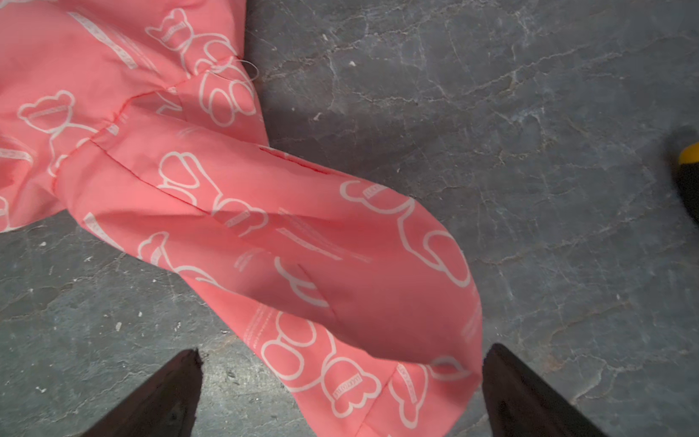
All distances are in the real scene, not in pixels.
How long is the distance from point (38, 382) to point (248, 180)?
24.1 cm

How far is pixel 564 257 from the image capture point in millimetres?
211

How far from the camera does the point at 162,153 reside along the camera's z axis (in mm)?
153

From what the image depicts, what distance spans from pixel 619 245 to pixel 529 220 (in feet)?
0.21

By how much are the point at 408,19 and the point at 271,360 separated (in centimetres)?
24.4

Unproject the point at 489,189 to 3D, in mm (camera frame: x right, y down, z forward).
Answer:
(103, -20, 215)

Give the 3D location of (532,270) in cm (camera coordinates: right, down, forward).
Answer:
(13.1, 3.4, 21.1)

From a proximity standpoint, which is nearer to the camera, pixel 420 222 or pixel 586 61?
pixel 420 222

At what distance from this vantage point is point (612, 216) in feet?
0.69

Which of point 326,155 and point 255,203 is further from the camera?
point 326,155

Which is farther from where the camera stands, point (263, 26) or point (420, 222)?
point (263, 26)

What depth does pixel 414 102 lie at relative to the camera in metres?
0.22

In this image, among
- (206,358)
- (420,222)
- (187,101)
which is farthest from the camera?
(206,358)

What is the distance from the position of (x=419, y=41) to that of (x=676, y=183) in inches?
8.15

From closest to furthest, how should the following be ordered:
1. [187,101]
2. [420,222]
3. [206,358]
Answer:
[420,222] < [187,101] < [206,358]

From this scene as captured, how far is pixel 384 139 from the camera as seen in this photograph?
0.715ft

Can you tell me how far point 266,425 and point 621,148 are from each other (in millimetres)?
318

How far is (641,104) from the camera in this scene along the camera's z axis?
0.708 feet

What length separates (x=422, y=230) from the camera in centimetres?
12.6

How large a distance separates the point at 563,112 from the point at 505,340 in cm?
16.2

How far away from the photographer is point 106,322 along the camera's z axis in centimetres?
21.4

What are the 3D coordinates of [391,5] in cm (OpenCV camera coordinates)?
(3.3, -15.8, 22.5)

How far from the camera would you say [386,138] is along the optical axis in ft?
0.71
